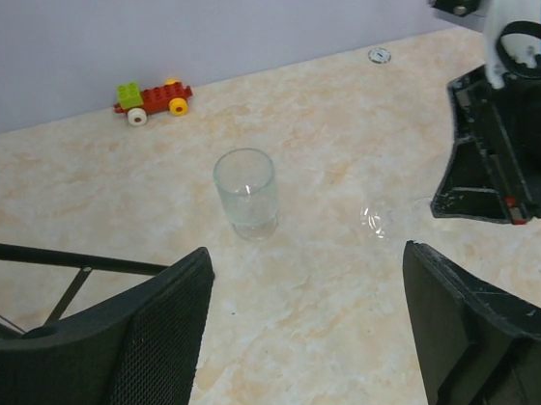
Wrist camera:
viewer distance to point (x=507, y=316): 78 mm
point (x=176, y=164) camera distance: 629 mm
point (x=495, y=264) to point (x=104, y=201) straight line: 526 mm
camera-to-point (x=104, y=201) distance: 603 mm
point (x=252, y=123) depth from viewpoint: 662 mm
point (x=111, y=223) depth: 582 mm
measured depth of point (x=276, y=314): 491 mm
